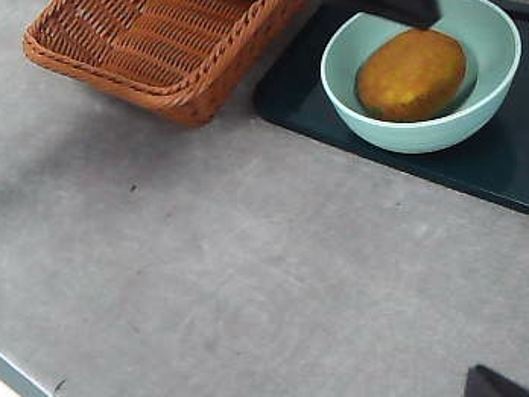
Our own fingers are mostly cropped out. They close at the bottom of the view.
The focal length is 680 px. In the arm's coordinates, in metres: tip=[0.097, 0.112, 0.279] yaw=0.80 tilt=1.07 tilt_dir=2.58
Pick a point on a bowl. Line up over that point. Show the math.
Bowl: pixel (471, 20)
Going straight down, the gripper lands: below the image
Error right in the image: about 0.105 m
Error up in the image: about 0.334 m
Image right, in the arm's axes = (cos(yaw), sin(yaw)) = (cos(0.80), sin(0.80)) = (0.697, 0.717)
Image up, in the arm's axes = (-sin(yaw), cos(yaw)) = (-0.717, 0.697)
Move = error right * image right + error up * image up = 0.105 * (0.697, 0.717) + 0.334 * (-0.717, 0.697) = (-0.166, 0.308) m
Goal = tip + move = (0.097, 0.112) + (-0.166, 0.308) = (-0.069, 0.420) m
Length of the move = sqrt((-0.166)^2 + 0.308^2) = 0.350 m
Lined up to begin with (within 0.02 m)? 0.350 >= 0.02, so no
